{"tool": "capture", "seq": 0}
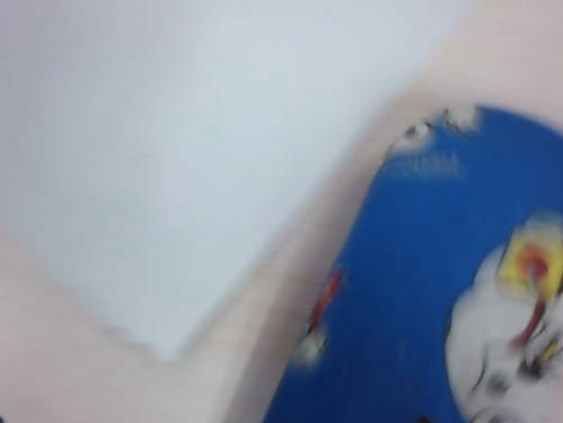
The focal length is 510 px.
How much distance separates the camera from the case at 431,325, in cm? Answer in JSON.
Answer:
{"value_cm": 13.3}
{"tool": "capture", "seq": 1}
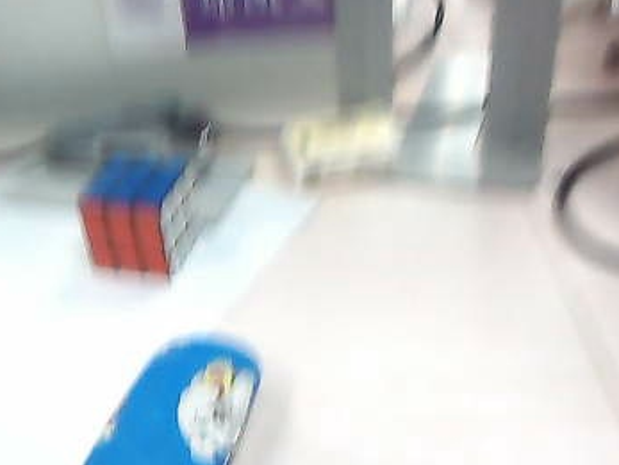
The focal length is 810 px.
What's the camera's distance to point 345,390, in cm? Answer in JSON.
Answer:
{"value_cm": 42.5}
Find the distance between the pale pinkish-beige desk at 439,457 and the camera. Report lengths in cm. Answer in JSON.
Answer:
{"value_cm": 38.6}
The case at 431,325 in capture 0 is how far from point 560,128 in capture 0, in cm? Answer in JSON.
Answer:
{"value_cm": 8.6}
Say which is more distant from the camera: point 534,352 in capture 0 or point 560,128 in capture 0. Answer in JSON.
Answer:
{"value": "point 560,128 in capture 0"}
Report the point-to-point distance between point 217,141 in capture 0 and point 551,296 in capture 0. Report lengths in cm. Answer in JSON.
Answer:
{"value_cm": 10.8}
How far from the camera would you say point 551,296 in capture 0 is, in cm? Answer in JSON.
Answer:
{"value_cm": 13.6}
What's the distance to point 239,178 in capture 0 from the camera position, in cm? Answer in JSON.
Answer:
{"value_cm": 17.2}
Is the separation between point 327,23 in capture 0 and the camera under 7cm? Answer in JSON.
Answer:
{"value": false}
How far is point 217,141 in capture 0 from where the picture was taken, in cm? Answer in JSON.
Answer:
{"value_cm": 17.2}
